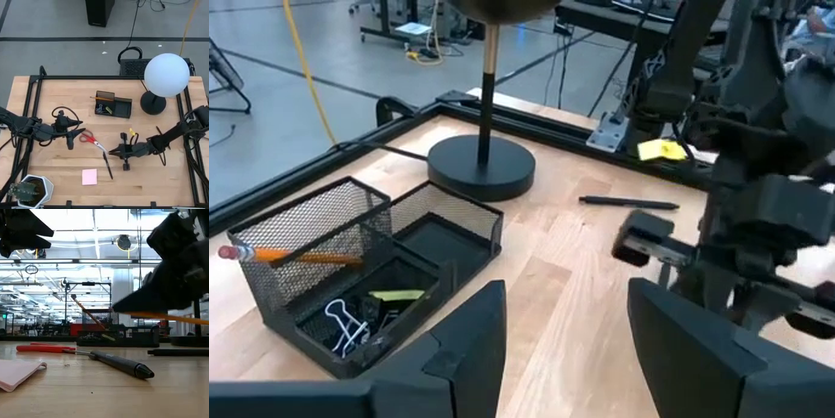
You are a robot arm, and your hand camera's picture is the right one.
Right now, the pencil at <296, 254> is 10 inches from the gripper tips.
